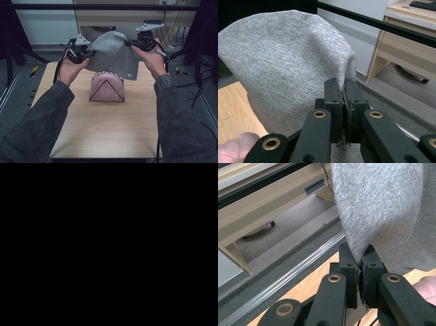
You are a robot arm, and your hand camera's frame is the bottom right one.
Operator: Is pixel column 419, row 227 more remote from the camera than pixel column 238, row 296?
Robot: no
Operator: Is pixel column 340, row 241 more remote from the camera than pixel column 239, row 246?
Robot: no
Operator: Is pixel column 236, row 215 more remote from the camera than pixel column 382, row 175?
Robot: yes
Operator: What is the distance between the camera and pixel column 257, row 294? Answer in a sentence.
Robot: The distance between the camera and pixel column 257, row 294 comes out to 1.21 m.
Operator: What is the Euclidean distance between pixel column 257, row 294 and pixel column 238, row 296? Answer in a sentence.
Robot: In the real scene, pixel column 257, row 294 and pixel column 238, row 296 are separated by 0.16 m, point to point.
